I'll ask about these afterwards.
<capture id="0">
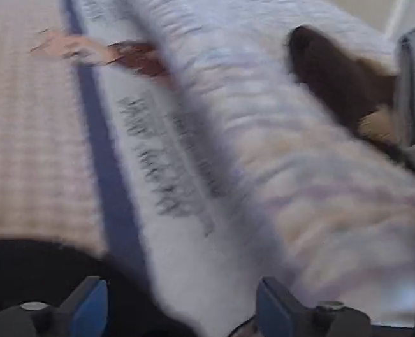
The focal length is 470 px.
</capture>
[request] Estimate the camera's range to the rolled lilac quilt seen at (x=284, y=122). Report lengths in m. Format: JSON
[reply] {"answer_m": 0.406}
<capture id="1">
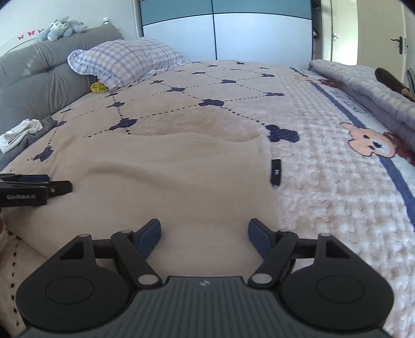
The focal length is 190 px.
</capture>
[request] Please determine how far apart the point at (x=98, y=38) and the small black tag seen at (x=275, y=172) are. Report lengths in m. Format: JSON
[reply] {"answer_m": 1.275}
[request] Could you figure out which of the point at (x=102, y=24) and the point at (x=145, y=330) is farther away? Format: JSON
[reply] {"answer": "point at (x=102, y=24)"}
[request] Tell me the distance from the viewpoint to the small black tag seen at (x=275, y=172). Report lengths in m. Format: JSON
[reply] {"answer_m": 0.200}
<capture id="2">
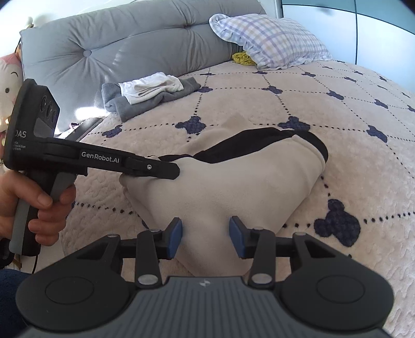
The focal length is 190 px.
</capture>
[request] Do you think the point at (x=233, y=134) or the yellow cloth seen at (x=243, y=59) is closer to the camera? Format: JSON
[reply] {"answer": "point at (x=233, y=134)"}
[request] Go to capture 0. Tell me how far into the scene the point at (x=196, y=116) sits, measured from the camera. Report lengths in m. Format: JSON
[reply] {"answer_m": 0.484}
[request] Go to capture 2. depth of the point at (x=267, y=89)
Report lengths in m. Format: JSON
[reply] {"answer_m": 0.483}
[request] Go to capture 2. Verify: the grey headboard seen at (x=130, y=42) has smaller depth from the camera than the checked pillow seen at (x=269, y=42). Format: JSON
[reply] {"answer": true}
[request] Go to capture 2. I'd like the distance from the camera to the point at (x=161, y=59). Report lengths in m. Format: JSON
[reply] {"answer_m": 0.621}
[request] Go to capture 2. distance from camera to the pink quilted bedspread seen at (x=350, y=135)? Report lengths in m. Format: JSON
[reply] {"answer_m": 0.284}
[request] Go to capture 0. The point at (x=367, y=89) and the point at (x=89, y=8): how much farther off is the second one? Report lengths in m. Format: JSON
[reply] {"answer_m": 0.443}
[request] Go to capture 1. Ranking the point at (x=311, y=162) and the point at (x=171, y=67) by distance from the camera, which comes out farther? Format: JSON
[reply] {"answer": "point at (x=171, y=67)"}
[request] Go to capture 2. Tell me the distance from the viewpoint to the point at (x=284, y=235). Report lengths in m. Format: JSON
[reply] {"answer_m": 0.176}
